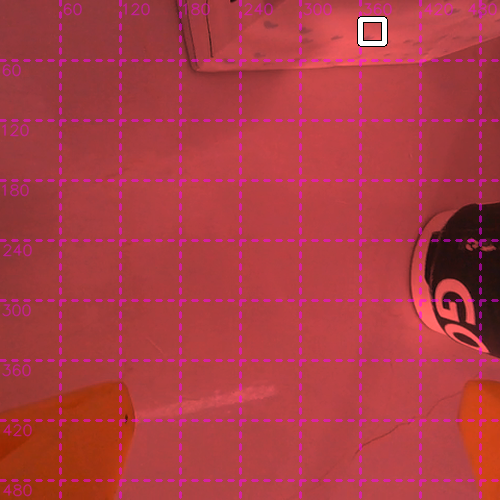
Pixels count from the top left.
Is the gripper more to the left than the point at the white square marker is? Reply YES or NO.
YES
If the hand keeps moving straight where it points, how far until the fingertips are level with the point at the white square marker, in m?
0.053
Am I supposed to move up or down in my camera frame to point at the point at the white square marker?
up
